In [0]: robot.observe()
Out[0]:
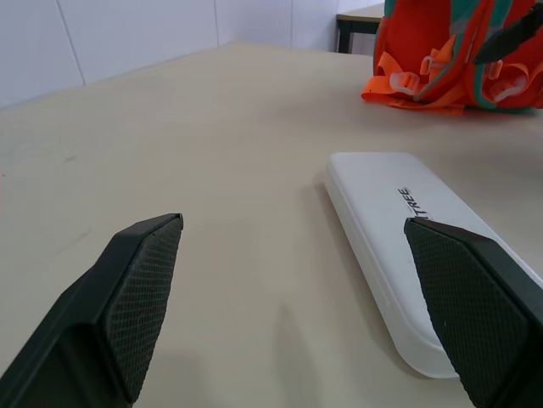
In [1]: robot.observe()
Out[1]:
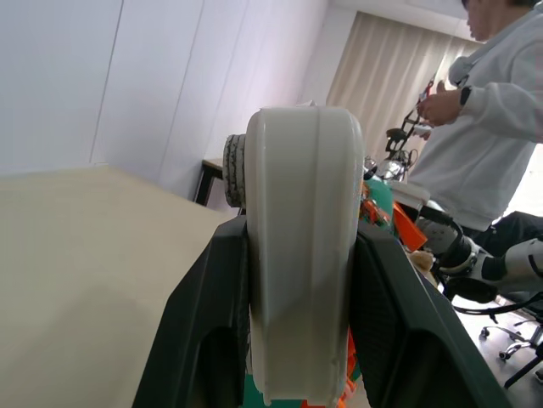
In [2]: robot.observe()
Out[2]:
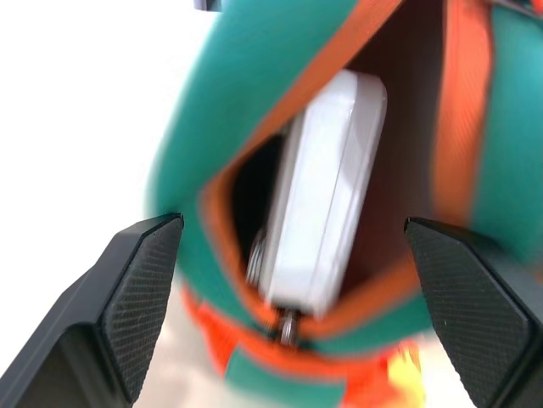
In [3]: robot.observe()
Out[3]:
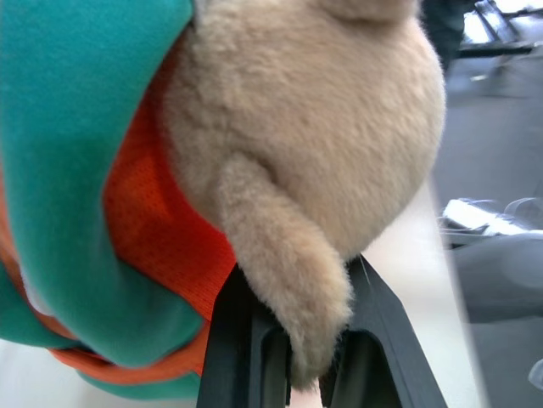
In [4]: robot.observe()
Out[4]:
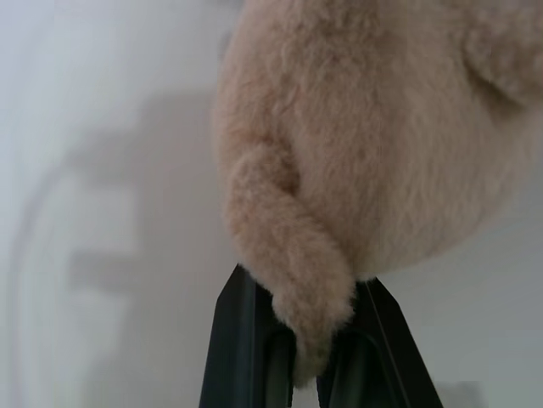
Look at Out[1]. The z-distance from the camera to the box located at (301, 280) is 7.8 cm.
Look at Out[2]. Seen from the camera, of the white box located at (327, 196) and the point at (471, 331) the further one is the white box located at (327, 196).
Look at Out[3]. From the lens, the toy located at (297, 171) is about 6.4 cm away.
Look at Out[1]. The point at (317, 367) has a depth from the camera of 8.9 cm.
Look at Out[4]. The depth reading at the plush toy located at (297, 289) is 5.9 cm.
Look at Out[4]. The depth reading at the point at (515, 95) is 5.9 cm.
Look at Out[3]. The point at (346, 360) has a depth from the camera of 6.2 cm.
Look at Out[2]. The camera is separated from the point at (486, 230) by 8.0 cm.
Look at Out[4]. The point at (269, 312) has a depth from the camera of 6.0 cm.
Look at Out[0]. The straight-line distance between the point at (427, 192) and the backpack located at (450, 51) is 26.0 cm.
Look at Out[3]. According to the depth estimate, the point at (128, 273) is 8.0 cm from the camera.
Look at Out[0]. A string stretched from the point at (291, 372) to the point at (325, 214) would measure 12.2 cm.
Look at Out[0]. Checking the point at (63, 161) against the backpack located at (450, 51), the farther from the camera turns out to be the backpack located at (450, 51).
